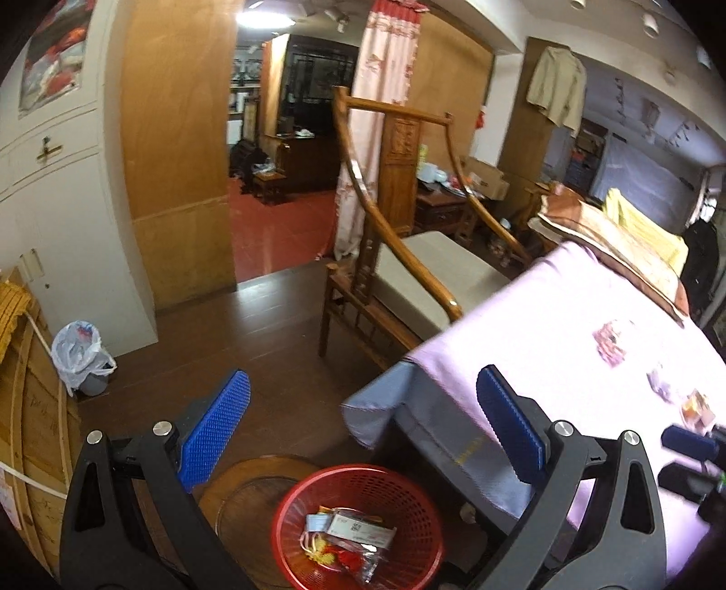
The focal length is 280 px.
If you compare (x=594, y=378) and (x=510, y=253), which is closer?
(x=594, y=378)

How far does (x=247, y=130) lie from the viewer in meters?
3.158

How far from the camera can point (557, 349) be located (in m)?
0.247

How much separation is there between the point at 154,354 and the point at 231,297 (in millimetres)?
544

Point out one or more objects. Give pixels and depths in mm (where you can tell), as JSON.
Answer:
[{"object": "red mesh basket", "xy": [290, 513]}, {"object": "white cabinet", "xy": [54, 218]}, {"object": "white carton", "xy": [360, 531], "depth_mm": 281}, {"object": "plastic bag", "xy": [81, 358]}, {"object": "wooden armchair", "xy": [408, 282]}, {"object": "round wooden stool", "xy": [245, 489], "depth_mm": 378}]

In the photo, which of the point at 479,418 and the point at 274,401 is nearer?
the point at 479,418

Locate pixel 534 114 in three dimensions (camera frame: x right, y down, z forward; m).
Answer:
(1.461, -1.516, 1.713)

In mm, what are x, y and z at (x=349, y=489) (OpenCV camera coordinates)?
(-22, 295, 339)

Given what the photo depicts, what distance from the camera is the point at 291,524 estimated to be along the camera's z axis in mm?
274

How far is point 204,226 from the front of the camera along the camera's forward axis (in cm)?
124.2

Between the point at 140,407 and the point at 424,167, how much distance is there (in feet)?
7.438

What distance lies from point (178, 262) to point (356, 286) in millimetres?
1042

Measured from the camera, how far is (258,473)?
0.411 m

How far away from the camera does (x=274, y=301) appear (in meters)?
1.416

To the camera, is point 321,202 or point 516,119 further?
point 321,202

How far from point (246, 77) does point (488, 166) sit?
4473 mm

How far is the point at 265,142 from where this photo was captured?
120.03 inches

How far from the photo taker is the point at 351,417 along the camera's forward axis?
0.274 metres
